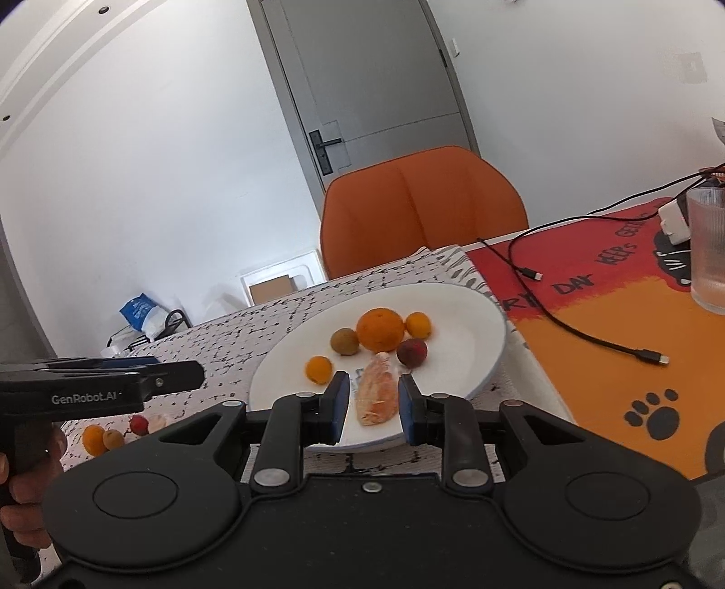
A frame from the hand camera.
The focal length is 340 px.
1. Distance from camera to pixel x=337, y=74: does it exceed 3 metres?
no
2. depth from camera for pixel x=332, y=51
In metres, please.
1.363 metres
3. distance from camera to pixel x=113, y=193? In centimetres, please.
156.4 centimetres
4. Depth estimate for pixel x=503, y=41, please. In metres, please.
0.852 metres
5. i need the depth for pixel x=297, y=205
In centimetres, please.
167.5 centimetres
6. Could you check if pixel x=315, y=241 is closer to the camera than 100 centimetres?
no
